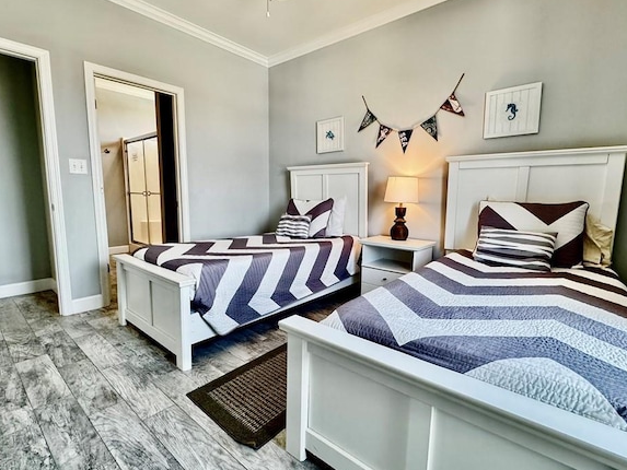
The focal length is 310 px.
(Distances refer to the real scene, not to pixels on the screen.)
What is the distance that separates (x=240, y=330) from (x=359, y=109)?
7.86 ft

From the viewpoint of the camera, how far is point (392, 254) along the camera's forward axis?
3.03m

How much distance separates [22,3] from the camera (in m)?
2.21

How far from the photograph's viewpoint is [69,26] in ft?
7.94

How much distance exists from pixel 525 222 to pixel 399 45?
194 cm

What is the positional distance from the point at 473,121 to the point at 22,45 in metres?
3.45

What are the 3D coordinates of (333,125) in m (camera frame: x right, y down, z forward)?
(0.21, -1.20, 3.35)

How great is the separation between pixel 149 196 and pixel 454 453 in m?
4.97

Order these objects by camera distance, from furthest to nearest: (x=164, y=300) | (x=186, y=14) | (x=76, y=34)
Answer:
(x=186, y=14) → (x=76, y=34) → (x=164, y=300)

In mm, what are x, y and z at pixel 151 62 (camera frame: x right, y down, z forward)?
(-1523, -1621, 2886)

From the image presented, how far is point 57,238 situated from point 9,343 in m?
0.82

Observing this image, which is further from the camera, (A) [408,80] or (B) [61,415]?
(A) [408,80]

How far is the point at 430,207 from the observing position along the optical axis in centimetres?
280

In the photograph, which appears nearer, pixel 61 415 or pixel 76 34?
pixel 61 415

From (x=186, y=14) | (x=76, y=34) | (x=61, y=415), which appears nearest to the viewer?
(x=61, y=415)

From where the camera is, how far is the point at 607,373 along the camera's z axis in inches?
29.9

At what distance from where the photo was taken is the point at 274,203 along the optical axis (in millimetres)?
4048

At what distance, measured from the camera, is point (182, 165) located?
319cm

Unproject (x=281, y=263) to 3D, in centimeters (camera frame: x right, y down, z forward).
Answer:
(-23, 21, 225)

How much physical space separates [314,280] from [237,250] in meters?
0.66

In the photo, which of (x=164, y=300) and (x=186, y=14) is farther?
(x=186, y=14)

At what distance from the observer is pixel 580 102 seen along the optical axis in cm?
207

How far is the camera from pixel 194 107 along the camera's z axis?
10.7 feet
